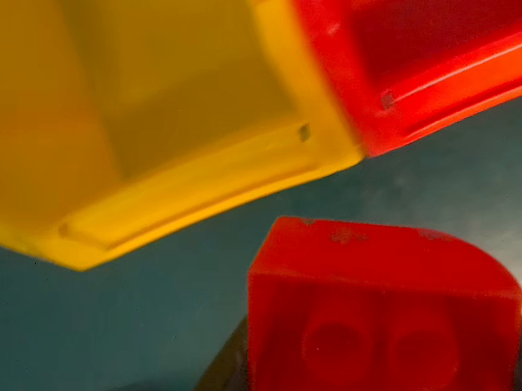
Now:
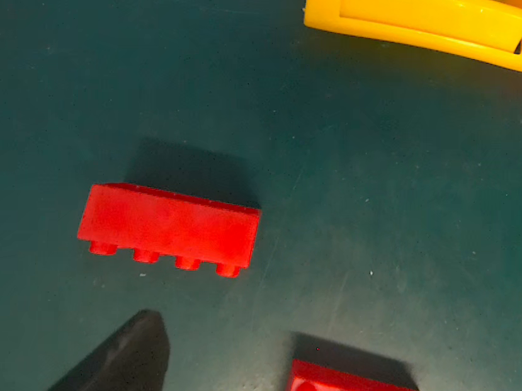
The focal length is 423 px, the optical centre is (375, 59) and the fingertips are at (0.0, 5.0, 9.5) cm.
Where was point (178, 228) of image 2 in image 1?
out of view
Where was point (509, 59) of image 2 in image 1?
[316, 172]
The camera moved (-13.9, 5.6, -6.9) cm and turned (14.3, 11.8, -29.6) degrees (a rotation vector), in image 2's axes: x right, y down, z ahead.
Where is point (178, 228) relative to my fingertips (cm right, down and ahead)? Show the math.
In image 1: out of view, so can't triangulate
Depth by eye ≈ 16.8 cm
Right of the camera ≈ -7.8 cm
Down from the camera ≈ 6.3 cm
From the fingertips = (right, down, depth) − fingertips = (-7.8, 6.3, 16.8) − (0.0, 5.0, 9.5) = (-7.8, 1.3, 7.3) cm
Between the fingers? no
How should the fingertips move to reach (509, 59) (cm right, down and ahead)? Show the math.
In image 1: (316, 172)
Lens distortion: small
Without the rotation = (316, 172) rotated by (-14.3, -11.8, 29.6) degrees = (129, 225)
Disparity in x = 129 − 509 = -380 px
Pixels from centre = 129 − 375 = -246 px
Depth = (focal length × move right − pixels from centre × move ahead) / disparity = (423 × (-13.9) − (-246) × (-6.9)) / (-380) = (-5879.7 − 1697.4) / (-380) = -7577.1 / (-380) = 19.9 cm
Right of the camera = (x − centre x) × depth / focal length = (509 − 375) × 19.9 / 423 = 6.3 cm
Down from the camera = (y − centre y) × depth / focal length = (59 − 59) × 19.9 / 423 = 0.0 cm
From the fingertips = (right, down, depth) − fingertips = (6.3, 0.0, 19.9) − (0.0, 5.0, 9.5) = (6.3, -5.0, 10.4) cm
Between the fingers? no
